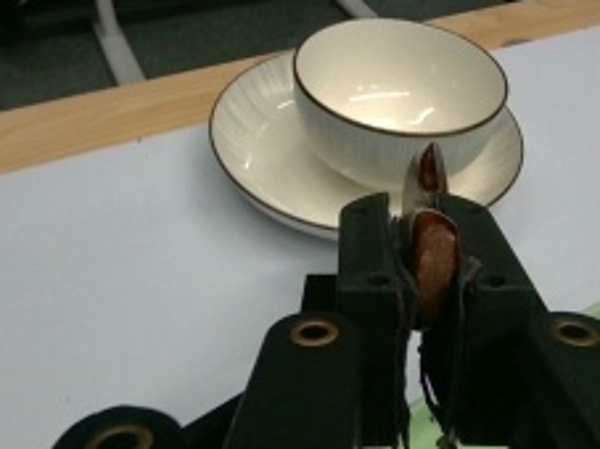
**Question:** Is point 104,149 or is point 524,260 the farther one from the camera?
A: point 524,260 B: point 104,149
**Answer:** B

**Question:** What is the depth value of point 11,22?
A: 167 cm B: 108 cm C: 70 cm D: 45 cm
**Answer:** A

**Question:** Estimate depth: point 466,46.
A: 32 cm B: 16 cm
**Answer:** A

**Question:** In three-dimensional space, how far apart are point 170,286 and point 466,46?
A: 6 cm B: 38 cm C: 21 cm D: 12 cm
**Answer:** C

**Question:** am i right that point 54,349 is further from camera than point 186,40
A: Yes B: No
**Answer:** B

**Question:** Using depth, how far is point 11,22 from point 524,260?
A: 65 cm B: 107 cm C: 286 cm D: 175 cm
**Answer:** D

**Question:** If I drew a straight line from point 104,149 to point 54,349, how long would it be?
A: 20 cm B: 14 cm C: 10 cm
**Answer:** B

